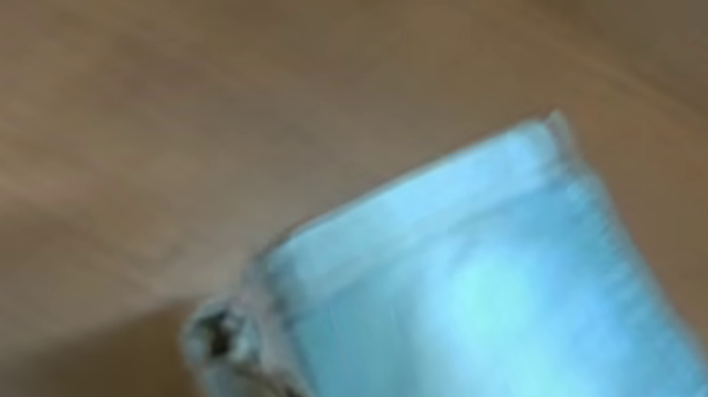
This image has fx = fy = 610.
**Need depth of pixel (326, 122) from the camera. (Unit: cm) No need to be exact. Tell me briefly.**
It's about 33 centimetres away.

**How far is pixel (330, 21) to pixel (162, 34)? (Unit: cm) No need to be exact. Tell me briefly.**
Around 9 centimetres.

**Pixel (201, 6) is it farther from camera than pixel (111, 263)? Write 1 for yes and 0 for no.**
1

